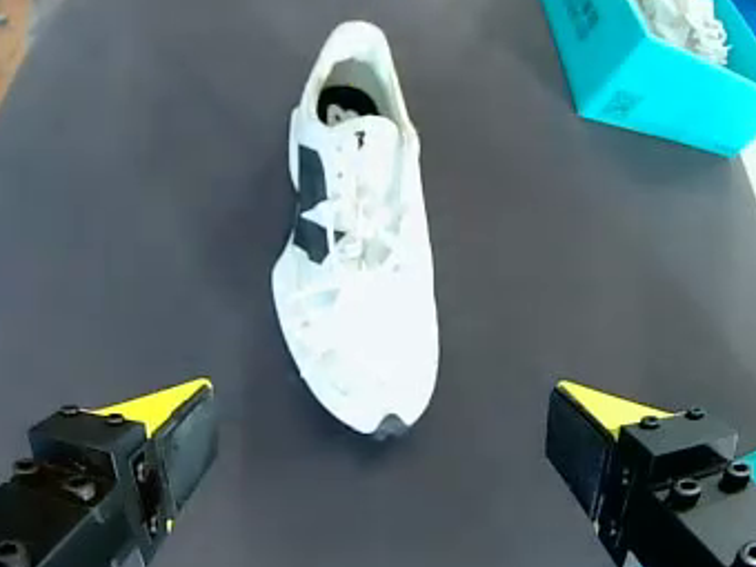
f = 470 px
open gripper how much for the shoe at 359,236 in centimetres? Digits only. -> 9.2
What's the z-distance of the shoe at 359,236 from the camera in centimetres? Digits only. -> 29.1
